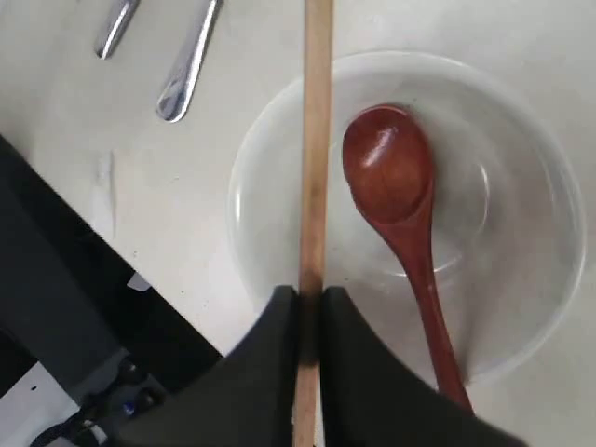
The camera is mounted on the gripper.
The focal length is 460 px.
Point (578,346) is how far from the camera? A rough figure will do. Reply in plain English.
The scene depth at point (578,346) is 8 inches.
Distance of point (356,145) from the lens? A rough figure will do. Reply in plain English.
The distance between the lens and point (356,145) is 8 inches.
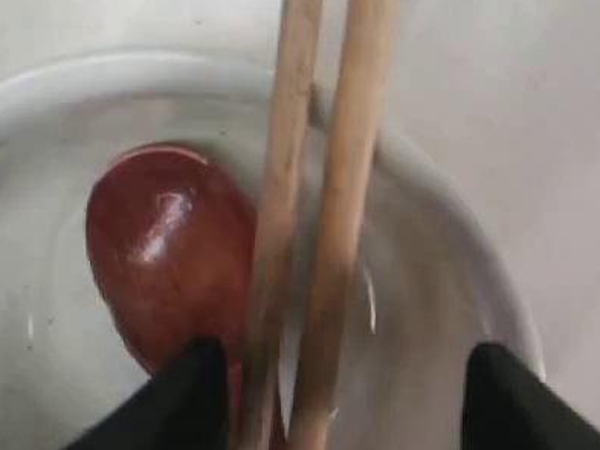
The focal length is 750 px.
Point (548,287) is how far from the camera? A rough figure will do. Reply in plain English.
The scene depth at point (548,287) is 7 inches.
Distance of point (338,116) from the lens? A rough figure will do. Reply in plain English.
The distance between the lens and point (338,116) is 5 inches.
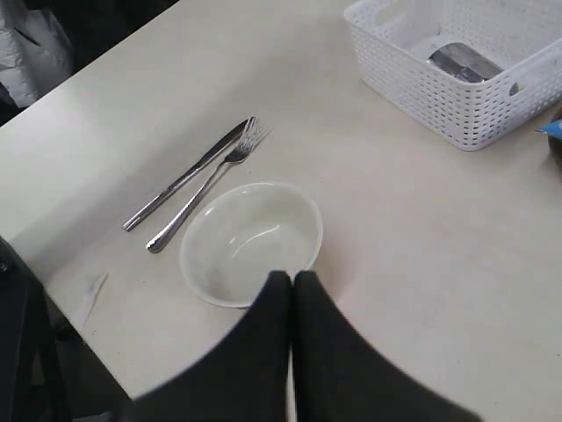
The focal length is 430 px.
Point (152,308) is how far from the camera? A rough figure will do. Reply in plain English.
The scene depth at point (152,308) is 16 inches.
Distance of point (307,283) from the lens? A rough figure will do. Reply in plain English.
The distance between the lens and point (307,283) is 4 inches.
